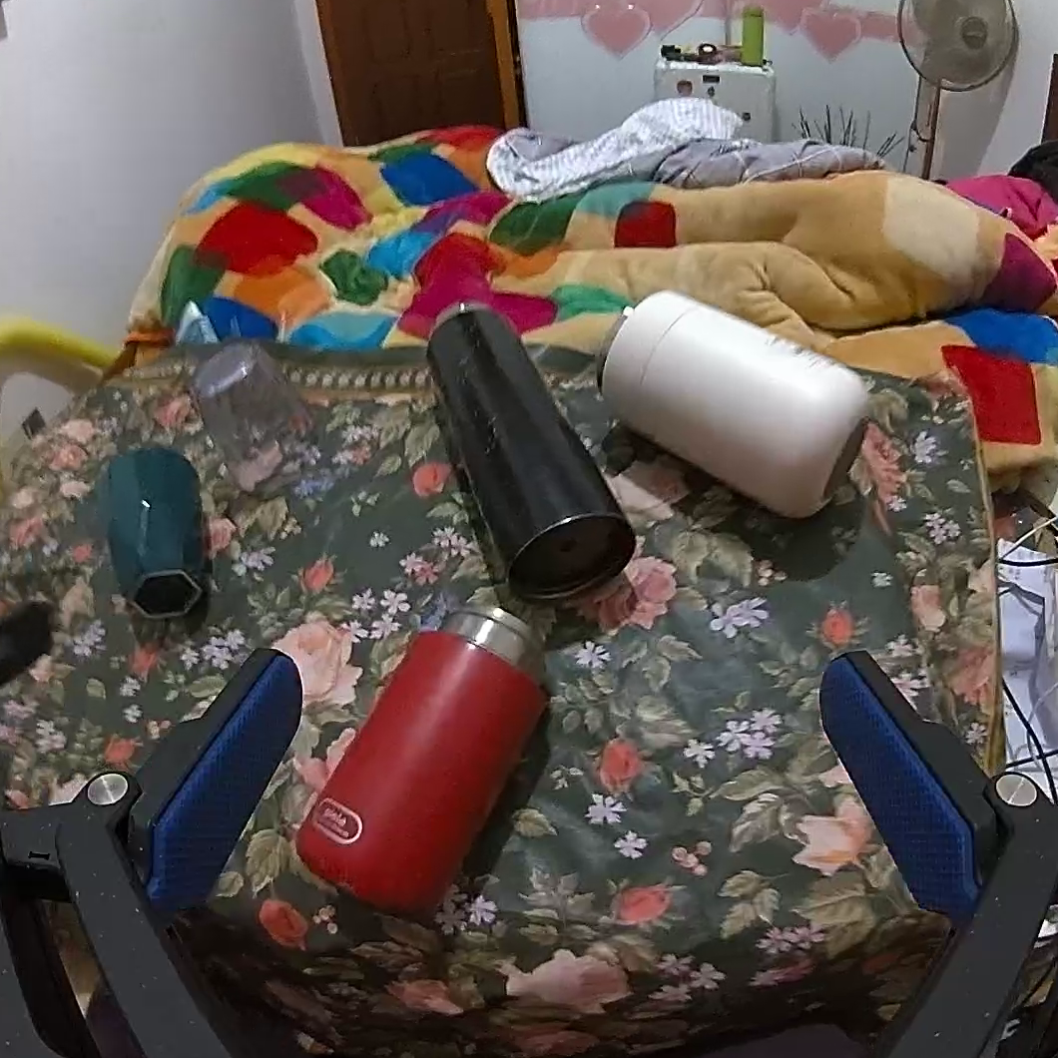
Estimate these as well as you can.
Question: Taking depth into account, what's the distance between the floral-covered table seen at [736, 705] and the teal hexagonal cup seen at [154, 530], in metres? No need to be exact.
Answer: 0.31m or so.

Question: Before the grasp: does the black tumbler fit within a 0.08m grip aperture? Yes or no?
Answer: Yes.

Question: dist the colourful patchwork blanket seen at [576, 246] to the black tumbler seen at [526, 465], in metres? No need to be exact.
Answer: My estimate is 0.55m.

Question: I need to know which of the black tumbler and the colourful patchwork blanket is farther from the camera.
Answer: The colourful patchwork blanket.

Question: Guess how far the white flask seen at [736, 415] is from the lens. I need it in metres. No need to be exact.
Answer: That's 0.28m.

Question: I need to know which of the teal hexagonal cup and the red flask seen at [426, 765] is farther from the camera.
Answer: The teal hexagonal cup is the more distant one.

